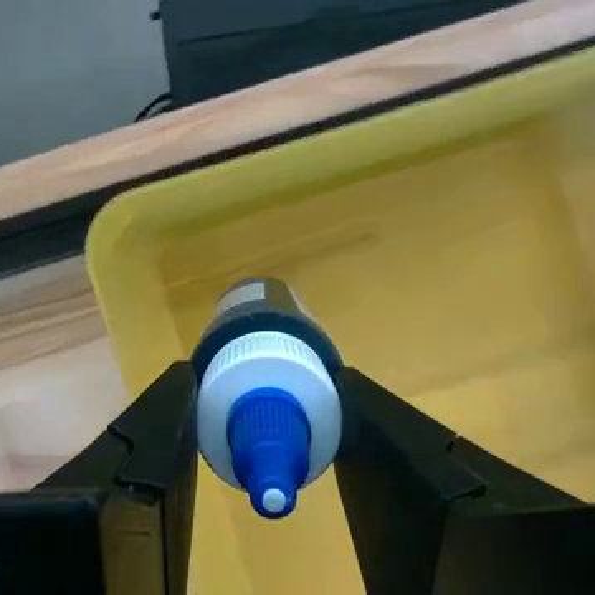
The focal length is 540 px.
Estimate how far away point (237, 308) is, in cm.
11.0
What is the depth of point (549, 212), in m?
0.21
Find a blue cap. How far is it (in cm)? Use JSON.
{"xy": [268, 430], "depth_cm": 8.3}
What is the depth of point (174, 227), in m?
0.21
